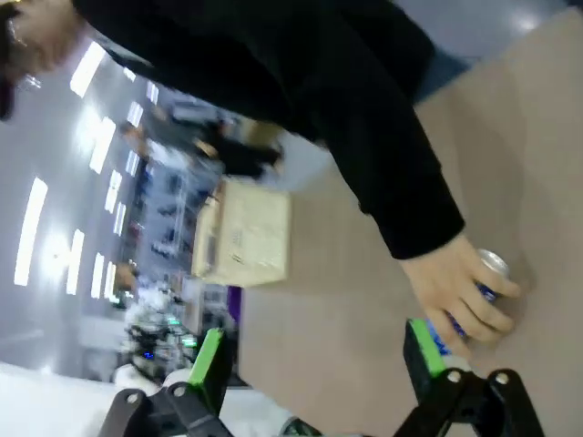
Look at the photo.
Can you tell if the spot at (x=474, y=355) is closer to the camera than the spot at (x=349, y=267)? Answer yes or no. Yes
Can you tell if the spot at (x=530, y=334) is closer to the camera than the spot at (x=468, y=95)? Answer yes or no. Yes
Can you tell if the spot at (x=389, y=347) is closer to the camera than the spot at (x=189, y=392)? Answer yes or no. No
